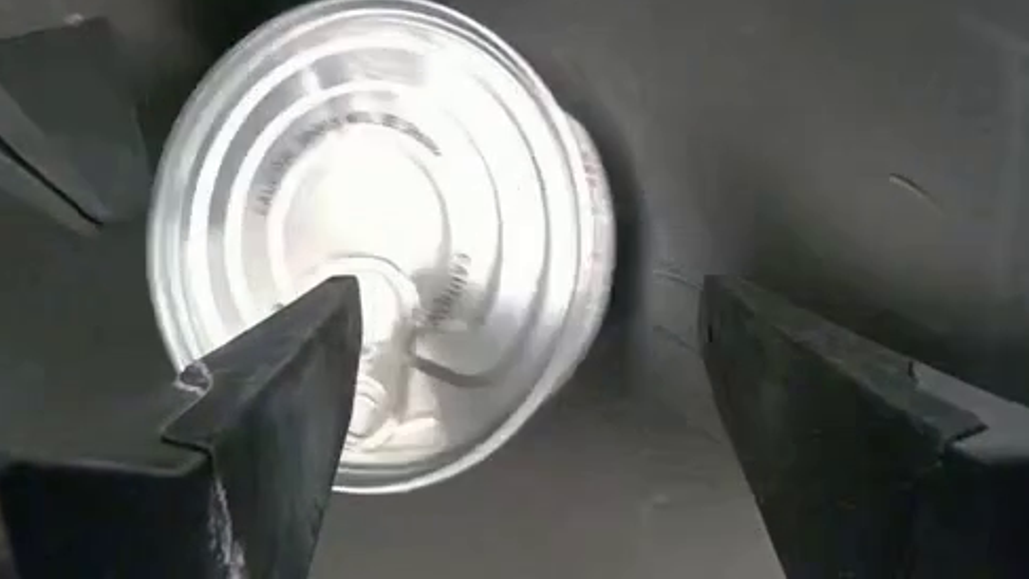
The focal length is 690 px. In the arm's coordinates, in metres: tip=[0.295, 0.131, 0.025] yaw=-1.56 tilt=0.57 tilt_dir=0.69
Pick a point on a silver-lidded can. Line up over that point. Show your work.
Silver-lidded can: at (383, 159)
Spot straight below the gripper: (553, 313)
Error right in the picture ≈ -0.031 m
Error up in the picture ≈ 0.026 m
Picture right, in the arm's axes = (cos(yaw), sin(yaw)) = (cos(-1.56), sin(-1.56)) = (0.011, -1.000)
Picture up, in the arm's axes = (-sin(yaw), cos(yaw)) = (1.000, 0.011)
Move = error right · picture right + error up · picture up = -0.031 · (0.011, -1.000) + 0.026 · (1.000, 0.011) = (0.026, 0.031) m
Target = tip + move = (0.295, 0.131) + (0.026, 0.031) = (0.321, 0.162) m
Distance to move = √(0.026² + 0.031²) = 0.040 m
Already lined up (within 0.02 m)? 0.040 ≥ 0.02, so no
